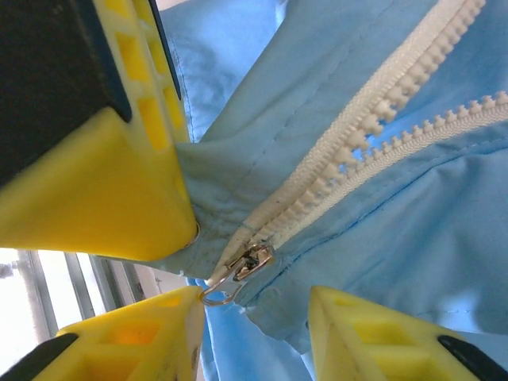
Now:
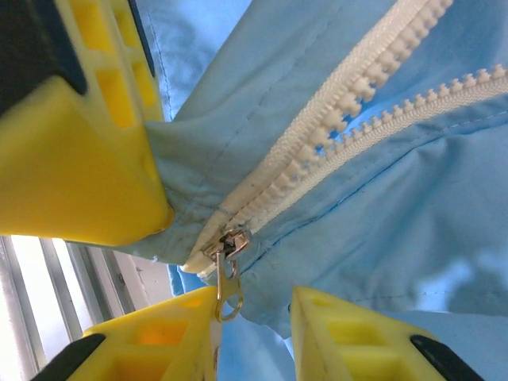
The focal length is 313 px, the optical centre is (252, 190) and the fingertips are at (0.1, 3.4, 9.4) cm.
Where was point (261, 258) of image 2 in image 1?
[282, 273]
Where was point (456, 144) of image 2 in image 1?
[476, 164]
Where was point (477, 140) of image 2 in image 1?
[497, 160]
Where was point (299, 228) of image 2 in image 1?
[319, 245]
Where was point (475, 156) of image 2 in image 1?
[496, 175]
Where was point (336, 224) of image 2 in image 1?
[356, 241]
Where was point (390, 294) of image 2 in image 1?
[410, 311]
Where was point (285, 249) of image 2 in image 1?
[305, 265]
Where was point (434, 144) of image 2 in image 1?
[453, 163]
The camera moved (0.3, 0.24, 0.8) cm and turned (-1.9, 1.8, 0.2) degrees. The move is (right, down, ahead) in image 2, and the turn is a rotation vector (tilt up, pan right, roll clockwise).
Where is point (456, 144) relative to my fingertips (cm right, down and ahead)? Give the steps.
Same point in image 1: (476, 164)
Lens distortion: small
With the camera's turn undone = (476, 164) rotated by (1.9, -1.8, -0.2) degrees = (462, 153)
Disparity in y = 153 - 144 = 9 px, too small to triangulate
Depth by eye ~ 10.9 cm
Right of the camera = (x - centre x) * depth / focal length = (456 - 252) * 10.9 / 313 = 7.1 cm
Down from the camera = (y - centre y) * depth / focal length = (144 - 190) * 10.9 / 313 = -1.6 cm
From the fingertips = (right, down, depth) - fingertips = (7.1, -1.6, 10.9) - (0.1, 3.4, 9.4) = (7.0, -5.0, 1.5) cm
Is that point where the fingertips would close? no
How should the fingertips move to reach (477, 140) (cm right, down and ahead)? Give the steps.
Same point in image 1: (497, 160)
Lens distortion: small
With the camera's turn undone = (497, 160) rotated by (1.9, -1.8, -0.2) degrees = (482, 149)
Disparity in y = 149 - 140 = 9 px, too small to triangulate
Depth by eye ~ 10.7 cm
Right of the camera = (x - centre x) * depth / focal length = (477 - 252) * 10.7 / 313 = 7.7 cm
Down from the camera = (y - centre y) * depth / focal length = (140 - 190) * 10.7 / 313 = -1.7 cm
From the fingertips = (right, down, depth) - fingertips = (7.7, -1.7, 10.7) - (0.1, 3.4, 9.4) = (7.6, -5.1, 1.3) cm
Is that point where the fingertips would close? no
